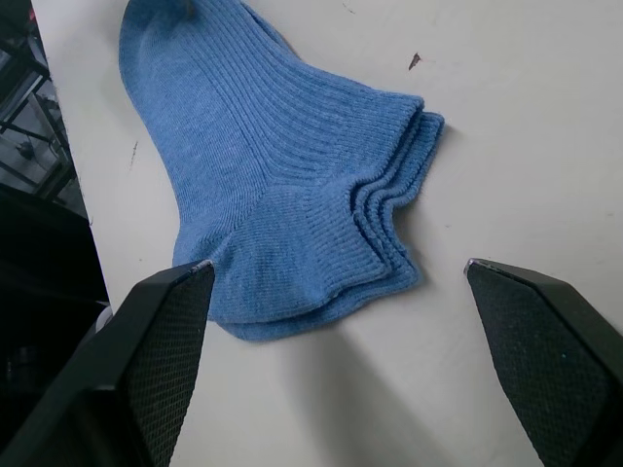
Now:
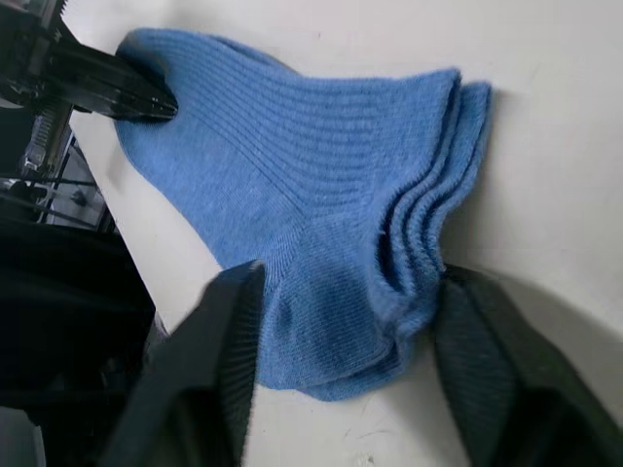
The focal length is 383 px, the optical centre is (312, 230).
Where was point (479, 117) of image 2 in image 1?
moved
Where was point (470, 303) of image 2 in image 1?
on the gripper
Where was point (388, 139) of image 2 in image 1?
moved
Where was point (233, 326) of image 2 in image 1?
on the gripper
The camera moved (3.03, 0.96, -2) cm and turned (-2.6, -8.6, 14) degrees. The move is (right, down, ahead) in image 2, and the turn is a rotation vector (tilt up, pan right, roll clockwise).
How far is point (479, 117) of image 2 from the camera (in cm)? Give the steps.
Match in image 1: it moved, so can't triangulate
Depth ≈ 8.6 cm
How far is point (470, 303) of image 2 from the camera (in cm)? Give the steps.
Match in image 1: it moves with the camera, so can't triangulate
Depth ≈ 7.1 cm
